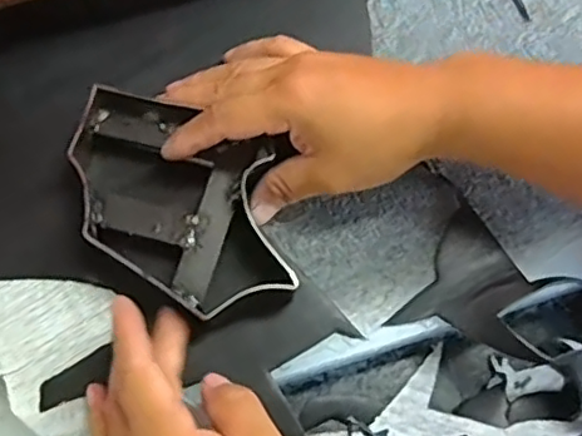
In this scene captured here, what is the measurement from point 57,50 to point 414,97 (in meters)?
0.23

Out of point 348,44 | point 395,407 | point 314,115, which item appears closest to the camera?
point 314,115

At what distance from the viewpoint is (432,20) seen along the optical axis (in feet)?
1.47

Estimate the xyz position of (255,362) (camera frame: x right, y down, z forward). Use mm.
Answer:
(-19, 77, 373)

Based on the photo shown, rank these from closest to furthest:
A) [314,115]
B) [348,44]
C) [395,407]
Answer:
[314,115]
[395,407]
[348,44]

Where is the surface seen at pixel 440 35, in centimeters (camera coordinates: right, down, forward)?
(9.4, -11.4, 44.4)

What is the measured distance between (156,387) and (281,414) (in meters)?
0.09

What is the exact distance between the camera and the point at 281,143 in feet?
1.23

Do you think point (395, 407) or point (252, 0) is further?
point (252, 0)

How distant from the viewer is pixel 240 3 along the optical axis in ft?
1.48

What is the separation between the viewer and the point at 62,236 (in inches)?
15.47

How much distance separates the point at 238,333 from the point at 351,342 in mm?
61

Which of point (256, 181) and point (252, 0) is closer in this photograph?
point (256, 181)

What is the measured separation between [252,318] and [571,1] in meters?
0.29

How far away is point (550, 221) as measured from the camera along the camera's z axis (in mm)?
406

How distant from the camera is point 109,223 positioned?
37.8 centimetres

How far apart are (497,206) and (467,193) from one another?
0.75 inches

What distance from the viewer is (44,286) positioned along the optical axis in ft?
1.26

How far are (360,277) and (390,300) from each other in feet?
0.07

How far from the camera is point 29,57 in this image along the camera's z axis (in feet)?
1.43

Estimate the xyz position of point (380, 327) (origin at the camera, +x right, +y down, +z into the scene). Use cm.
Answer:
(4.9, 6.0, 38.5)

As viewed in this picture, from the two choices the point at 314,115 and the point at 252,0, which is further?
the point at 252,0

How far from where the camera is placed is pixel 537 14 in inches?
17.76
